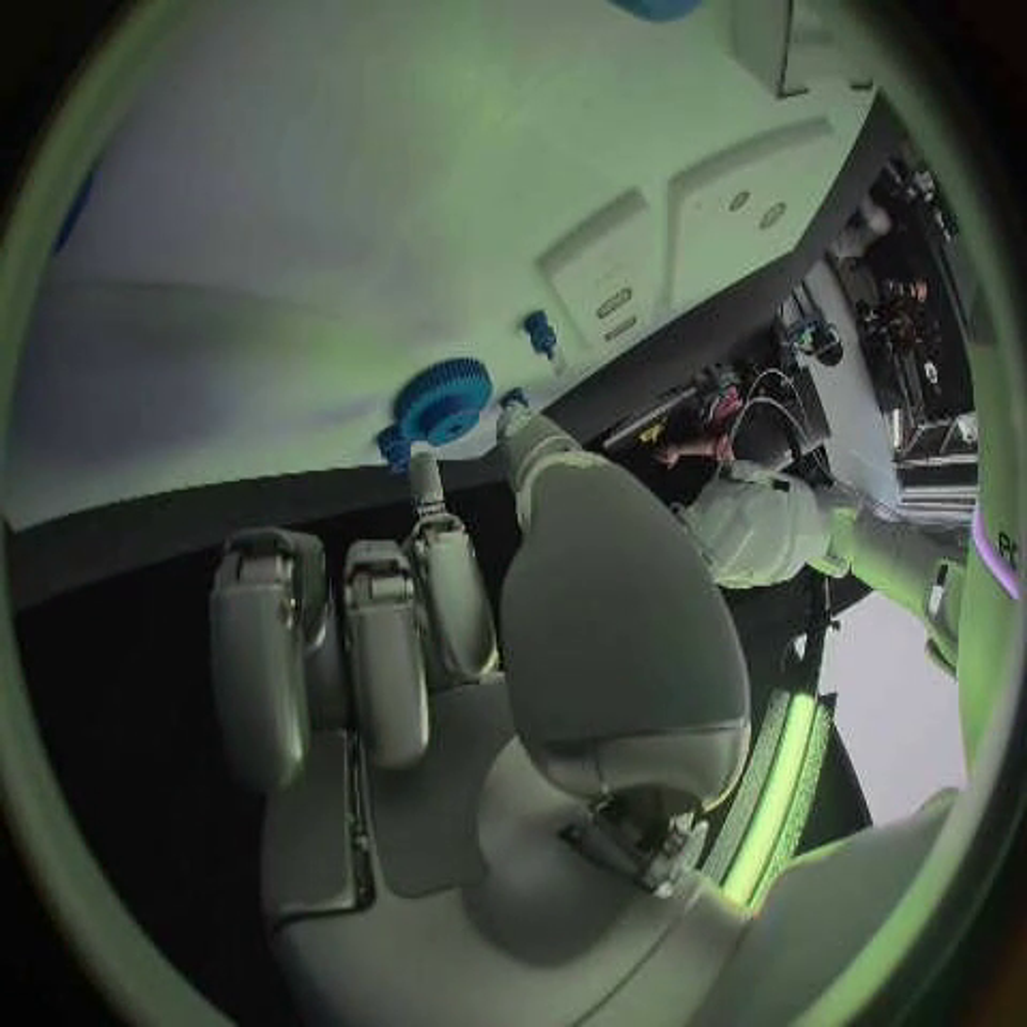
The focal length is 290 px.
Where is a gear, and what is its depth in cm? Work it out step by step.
Position in the image: (443, 399)
Edge pixels: (399, 425), (491, 379)
Apparent size = √((491 − 399)² + (425 − 379)²) = 103 px
Real size ≈ 5.7 cm
Distance = focal length × real size / apparent size = 290 × 5.7 / 103 = 16.0 cm
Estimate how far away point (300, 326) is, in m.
0.075
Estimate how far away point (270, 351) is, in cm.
7.5
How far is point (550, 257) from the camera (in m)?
0.104
